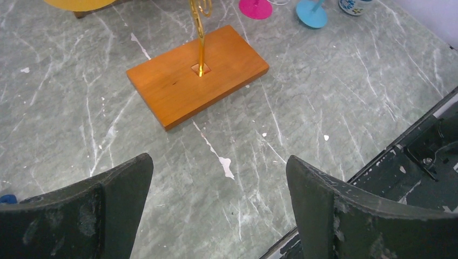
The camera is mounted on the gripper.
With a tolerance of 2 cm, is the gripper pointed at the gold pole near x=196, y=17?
No
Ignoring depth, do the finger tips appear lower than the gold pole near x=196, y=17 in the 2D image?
Yes
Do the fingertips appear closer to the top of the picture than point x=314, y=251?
Yes
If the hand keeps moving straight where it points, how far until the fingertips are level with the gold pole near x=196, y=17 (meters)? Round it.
0.23 m
